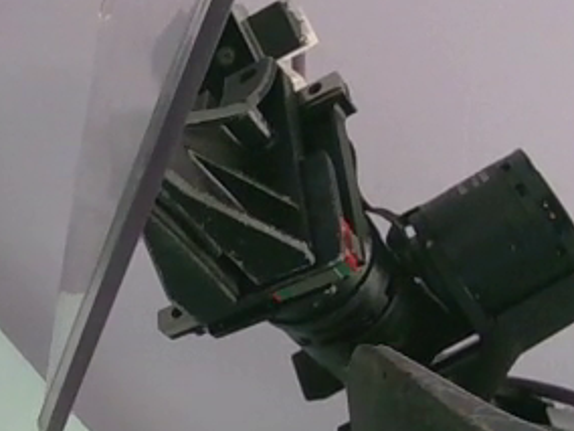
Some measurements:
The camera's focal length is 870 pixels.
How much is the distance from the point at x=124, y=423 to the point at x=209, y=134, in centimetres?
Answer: Around 44.5 centimetres, point to point.
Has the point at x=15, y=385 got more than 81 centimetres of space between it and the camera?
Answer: no
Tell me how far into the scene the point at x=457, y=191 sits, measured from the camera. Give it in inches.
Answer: It's 14.9 inches away.
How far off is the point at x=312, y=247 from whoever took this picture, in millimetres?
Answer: It's about 292 millimetres away.
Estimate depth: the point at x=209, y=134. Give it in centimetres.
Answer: Looks like 29.8 centimetres.
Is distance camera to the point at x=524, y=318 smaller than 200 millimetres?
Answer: no
